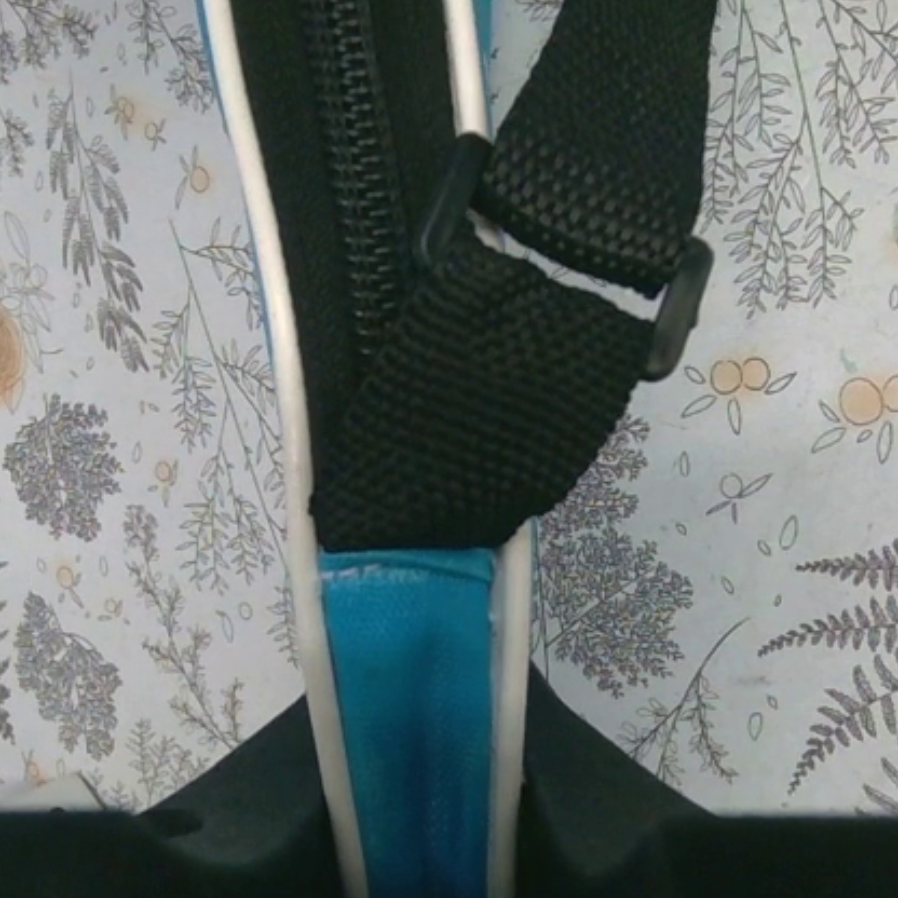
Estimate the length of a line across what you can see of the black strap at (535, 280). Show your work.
Actual span: about 2.4 cm
Edge pixels: (449, 234), (675, 356)
Span in pixels = sqrt((675 - 449)^2 + (356 - 234)^2) = 257 px
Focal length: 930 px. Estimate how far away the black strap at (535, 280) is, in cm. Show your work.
Depth = focal length * actual span / span in pixels = 930 * 2.4 / 257 = 8.7 cm
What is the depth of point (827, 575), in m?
0.264
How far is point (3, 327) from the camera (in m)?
0.377
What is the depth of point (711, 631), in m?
0.280
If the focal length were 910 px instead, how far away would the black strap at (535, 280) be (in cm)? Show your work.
Depth = focal length * actual span / span in pixels = 910 * 2.4 / 257 = 8.5 cm
